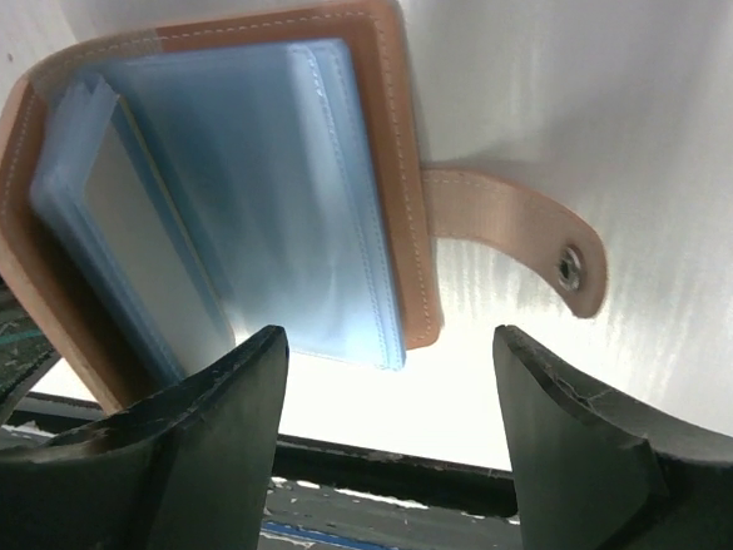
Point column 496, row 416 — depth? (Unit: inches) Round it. 8
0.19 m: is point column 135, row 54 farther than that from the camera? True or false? False.
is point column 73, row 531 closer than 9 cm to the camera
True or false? True.
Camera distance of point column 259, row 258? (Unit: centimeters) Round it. 16
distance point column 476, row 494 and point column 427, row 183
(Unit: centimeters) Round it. 17
